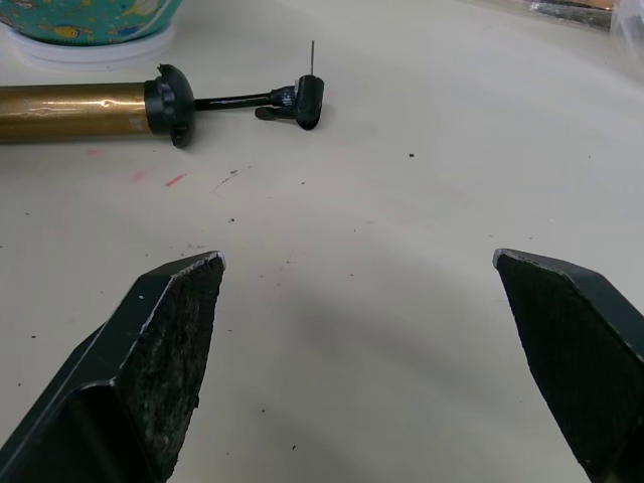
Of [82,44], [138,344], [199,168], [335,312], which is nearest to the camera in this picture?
[138,344]

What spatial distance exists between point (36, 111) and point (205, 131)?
85 mm

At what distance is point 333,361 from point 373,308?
28 millimetres

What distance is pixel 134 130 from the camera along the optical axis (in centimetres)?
21.4

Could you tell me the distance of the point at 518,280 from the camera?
0.303 ft

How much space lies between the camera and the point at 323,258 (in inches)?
6.89

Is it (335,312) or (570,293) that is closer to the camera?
(570,293)

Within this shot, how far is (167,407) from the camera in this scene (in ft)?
0.225

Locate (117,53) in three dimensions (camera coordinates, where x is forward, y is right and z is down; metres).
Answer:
(0.276, -0.147, -0.131)

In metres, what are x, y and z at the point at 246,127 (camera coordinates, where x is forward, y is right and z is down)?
(0.242, -0.047, -0.068)

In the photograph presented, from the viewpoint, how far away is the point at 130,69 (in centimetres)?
28.4

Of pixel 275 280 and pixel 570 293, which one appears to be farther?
pixel 275 280

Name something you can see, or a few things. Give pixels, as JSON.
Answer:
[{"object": "needle", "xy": [313, 55]}]

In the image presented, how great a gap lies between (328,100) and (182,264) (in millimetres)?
212

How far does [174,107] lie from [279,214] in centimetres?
8.1

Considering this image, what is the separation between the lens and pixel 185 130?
0.711ft

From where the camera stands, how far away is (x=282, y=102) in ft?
0.781

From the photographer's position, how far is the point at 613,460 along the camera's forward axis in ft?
0.205
